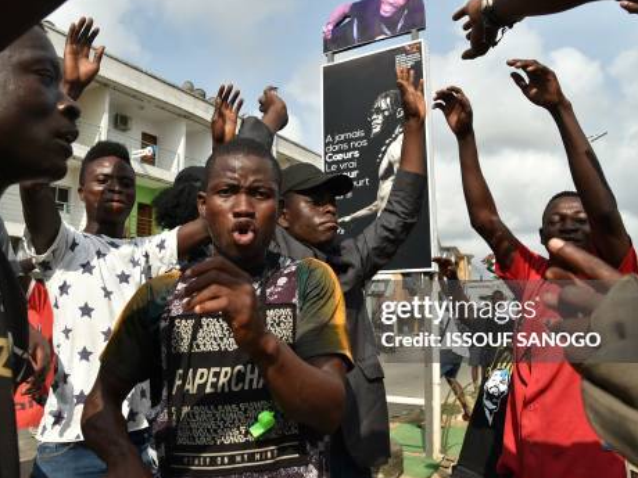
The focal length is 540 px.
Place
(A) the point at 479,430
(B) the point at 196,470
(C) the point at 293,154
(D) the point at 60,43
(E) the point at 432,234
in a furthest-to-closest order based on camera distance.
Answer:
(C) the point at 293,154, (D) the point at 60,43, (E) the point at 432,234, (A) the point at 479,430, (B) the point at 196,470

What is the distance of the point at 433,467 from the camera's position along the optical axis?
18.3 feet

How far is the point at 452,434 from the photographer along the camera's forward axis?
7459 mm

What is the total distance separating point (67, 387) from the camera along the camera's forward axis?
228 centimetres

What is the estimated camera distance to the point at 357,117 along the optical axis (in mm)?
5686

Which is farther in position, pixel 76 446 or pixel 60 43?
pixel 60 43

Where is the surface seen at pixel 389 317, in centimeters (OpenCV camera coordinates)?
(40, 46, 317)

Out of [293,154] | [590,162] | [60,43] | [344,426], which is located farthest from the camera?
[293,154]

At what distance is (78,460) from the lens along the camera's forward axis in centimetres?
221

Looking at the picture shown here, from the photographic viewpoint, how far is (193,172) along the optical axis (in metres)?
3.68

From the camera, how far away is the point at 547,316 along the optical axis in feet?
7.56

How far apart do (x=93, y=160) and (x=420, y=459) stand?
4.63m

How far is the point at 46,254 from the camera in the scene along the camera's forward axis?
2.27m

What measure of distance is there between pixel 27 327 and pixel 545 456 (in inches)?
79.8

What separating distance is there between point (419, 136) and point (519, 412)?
1400 mm

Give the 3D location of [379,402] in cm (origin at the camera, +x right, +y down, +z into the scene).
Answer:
(29, 78, 264)

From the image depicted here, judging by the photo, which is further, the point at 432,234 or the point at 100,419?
the point at 432,234

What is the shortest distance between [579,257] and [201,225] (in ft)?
5.63

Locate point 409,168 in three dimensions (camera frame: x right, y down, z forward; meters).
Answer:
(0.47, -0.37, 2.82)

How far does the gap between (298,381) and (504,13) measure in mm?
1135

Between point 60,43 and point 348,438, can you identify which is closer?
point 348,438

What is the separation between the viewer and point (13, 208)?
641 inches

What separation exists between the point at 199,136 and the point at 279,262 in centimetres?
2407
